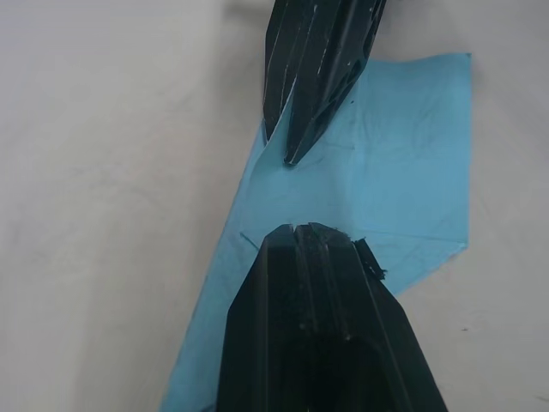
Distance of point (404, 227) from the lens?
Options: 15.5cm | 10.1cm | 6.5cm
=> 10.1cm
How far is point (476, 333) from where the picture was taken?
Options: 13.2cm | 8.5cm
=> 8.5cm
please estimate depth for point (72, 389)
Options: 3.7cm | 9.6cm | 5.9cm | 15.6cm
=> 9.6cm
